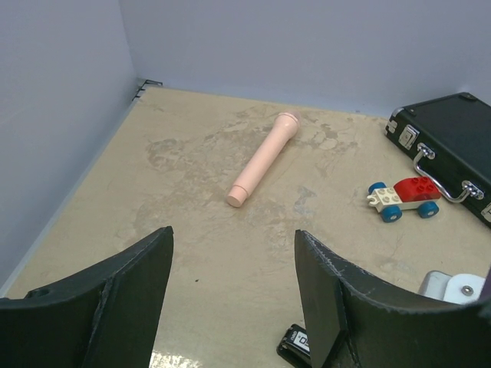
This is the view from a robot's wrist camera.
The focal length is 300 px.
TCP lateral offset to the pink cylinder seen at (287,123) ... right: 0.08 m
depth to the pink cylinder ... 0.53 m
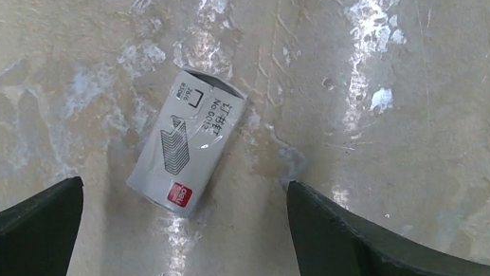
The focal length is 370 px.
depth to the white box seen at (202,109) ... 0.15 m
